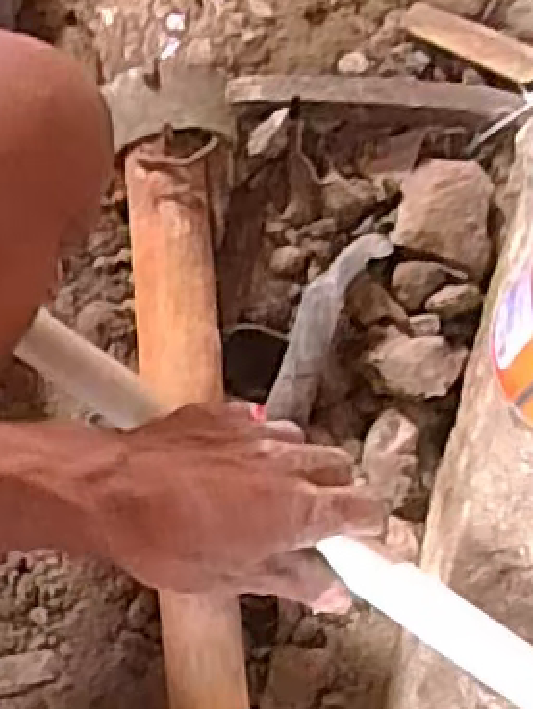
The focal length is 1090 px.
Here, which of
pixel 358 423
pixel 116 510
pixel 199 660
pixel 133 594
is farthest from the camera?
pixel 358 423

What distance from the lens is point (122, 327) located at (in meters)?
0.650

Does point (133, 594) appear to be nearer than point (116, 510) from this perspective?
No

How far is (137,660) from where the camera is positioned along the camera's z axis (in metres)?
0.567

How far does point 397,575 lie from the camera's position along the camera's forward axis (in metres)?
0.501

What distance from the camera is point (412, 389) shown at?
62.6 centimetres

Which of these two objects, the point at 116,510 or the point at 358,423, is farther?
the point at 358,423

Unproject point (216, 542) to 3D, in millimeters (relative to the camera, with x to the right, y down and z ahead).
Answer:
(-21, 77, 441)

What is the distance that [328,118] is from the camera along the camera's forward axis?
67.6 centimetres

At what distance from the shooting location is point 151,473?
0.433 m

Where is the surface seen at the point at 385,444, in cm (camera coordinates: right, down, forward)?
(6.8, 5.2, 62.2)

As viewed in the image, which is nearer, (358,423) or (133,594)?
(133,594)

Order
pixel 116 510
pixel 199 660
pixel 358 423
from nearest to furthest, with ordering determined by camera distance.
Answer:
pixel 116 510 < pixel 199 660 < pixel 358 423

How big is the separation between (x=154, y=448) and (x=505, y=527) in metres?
0.199

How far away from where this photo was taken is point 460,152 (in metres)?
0.691

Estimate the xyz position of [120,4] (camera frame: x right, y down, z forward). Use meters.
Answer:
(-0.091, -0.216, 0.716)

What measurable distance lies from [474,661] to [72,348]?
24.6 cm

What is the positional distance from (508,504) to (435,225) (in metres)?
0.191

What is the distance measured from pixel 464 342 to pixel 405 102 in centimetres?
14.9

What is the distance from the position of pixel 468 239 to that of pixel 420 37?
0.472 ft

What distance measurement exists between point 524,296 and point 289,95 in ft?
0.700

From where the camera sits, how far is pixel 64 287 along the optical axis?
652 millimetres

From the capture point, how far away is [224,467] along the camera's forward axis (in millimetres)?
456
